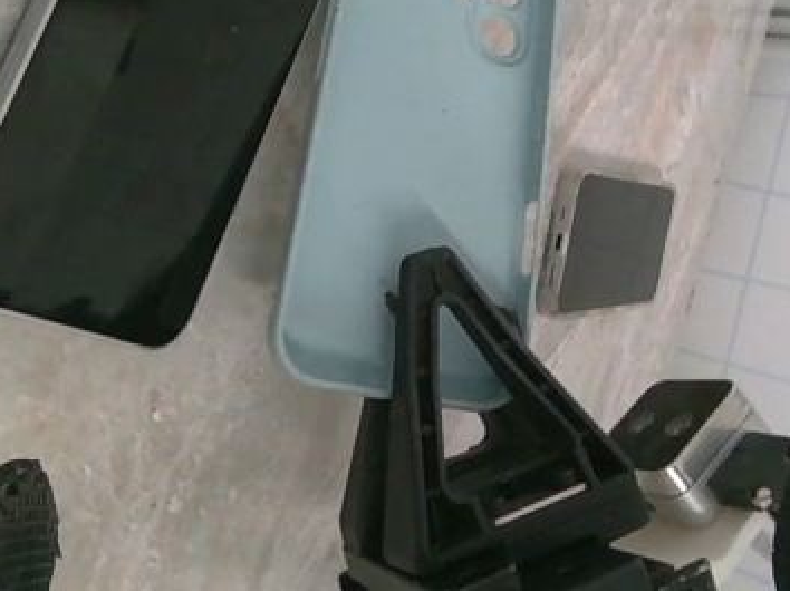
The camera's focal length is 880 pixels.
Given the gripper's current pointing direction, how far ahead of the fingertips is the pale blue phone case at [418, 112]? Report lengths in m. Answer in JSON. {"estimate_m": 0.171}
